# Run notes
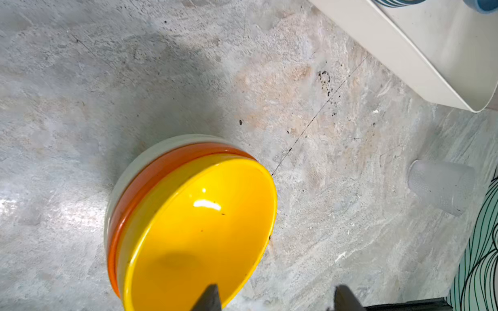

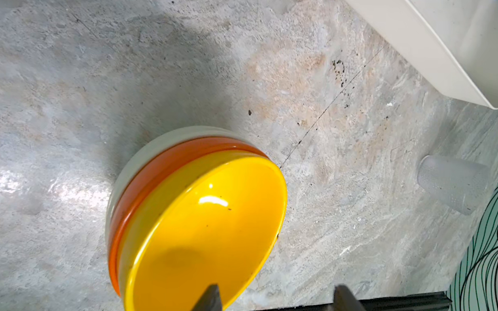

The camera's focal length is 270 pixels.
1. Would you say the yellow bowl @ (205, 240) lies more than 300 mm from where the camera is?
No
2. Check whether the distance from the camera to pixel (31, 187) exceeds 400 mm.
No
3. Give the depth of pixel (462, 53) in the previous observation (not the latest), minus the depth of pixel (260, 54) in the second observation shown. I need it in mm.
155 mm
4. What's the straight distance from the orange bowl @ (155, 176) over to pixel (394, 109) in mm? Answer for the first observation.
352 mm
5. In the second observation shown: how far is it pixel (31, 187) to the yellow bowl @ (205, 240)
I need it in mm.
119 mm
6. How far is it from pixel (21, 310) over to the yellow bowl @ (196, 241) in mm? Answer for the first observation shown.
134 mm
